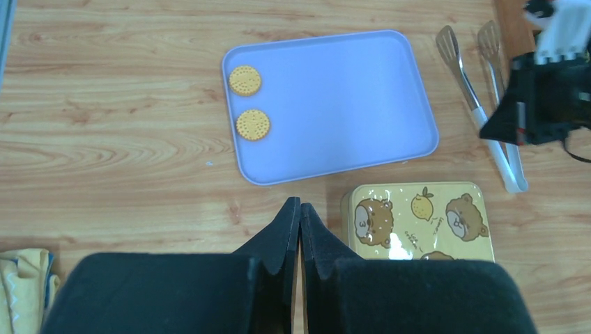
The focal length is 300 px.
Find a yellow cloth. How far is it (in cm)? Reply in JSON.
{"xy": [24, 278], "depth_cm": 33.0}
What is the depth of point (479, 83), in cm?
50.9
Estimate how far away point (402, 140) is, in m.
0.467
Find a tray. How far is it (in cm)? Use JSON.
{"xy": [341, 104], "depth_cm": 46.7}
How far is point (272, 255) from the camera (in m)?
0.080
